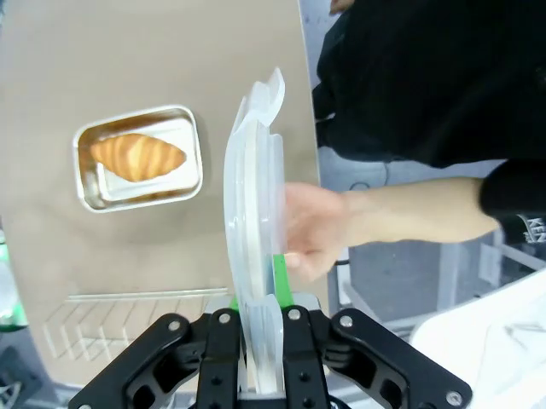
Query: How far is the surface at column 37, row 191 located from the surface at column 150, row 267?
Result: about 25.0 cm
Query: How far is the surface at column 193, row 174 located from the surface at column 85, row 253?
Result: about 23.2 cm
Query: How far is the surface at column 508, row 278 located from the surface at column 202, row 155?
Result: about 190.0 cm
Query: the depth at the surface at column 37, row 191?
Result: about 43.1 cm
Query: Let me know the depth of the surface at column 138, row 327.
Result: about 47.8 cm
